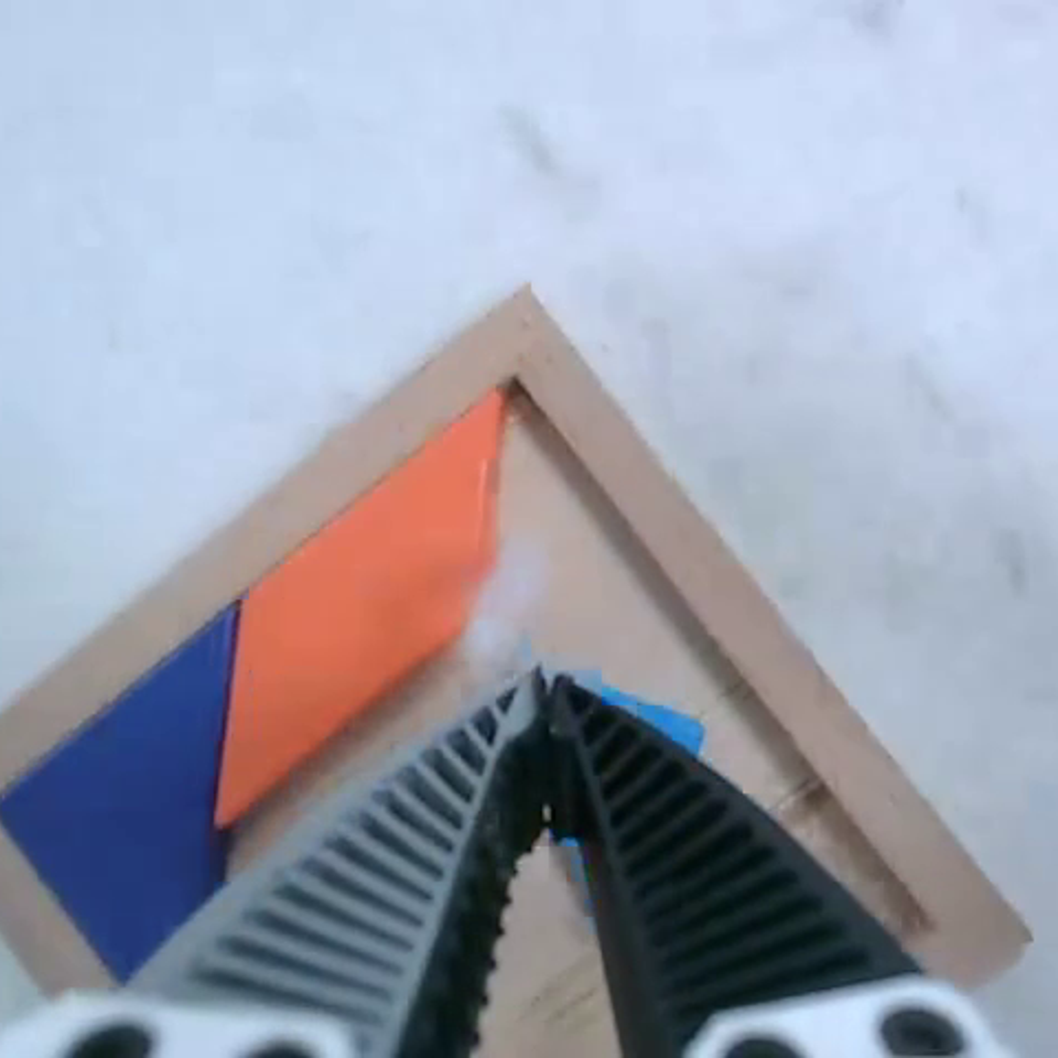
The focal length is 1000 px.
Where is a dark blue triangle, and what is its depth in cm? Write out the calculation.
Location: (115, 807)
Endpoints: (107, 707), (226, 852)
Apparent size = √((226 - 107)² + (852 - 707)²) = 188 px
Physical size ≈ 2.7 cm
Distance = focal length · physical size / apparent size = 1000 · 2.7 / 188 = 14.4 cm
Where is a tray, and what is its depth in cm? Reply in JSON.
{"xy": [228, 580], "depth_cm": 14.6}
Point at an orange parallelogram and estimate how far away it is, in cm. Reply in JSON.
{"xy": [364, 598], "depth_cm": 14.4}
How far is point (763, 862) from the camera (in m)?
0.10
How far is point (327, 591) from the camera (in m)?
0.14
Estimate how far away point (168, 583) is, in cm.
14.7
